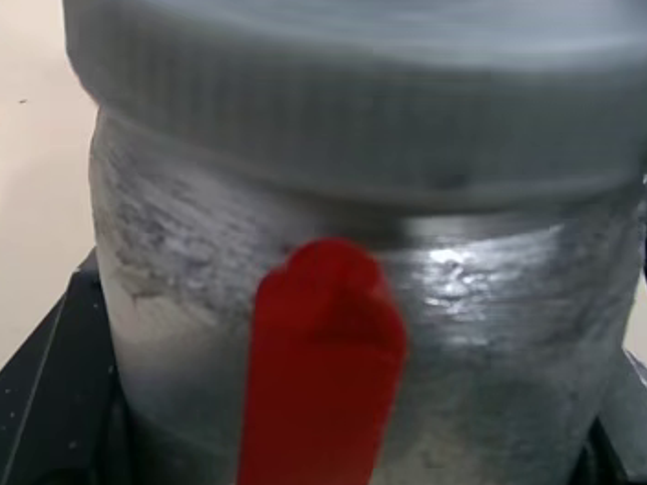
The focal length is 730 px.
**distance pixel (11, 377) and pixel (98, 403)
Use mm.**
about 10 mm

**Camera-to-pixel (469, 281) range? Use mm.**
about 58 mm

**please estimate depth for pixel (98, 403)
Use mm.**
about 62 mm

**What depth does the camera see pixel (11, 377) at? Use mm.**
about 65 mm

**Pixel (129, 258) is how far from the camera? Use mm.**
about 58 mm

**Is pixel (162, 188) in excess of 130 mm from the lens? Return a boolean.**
false

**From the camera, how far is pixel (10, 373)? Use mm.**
about 65 mm

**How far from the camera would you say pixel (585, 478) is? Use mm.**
about 65 mm

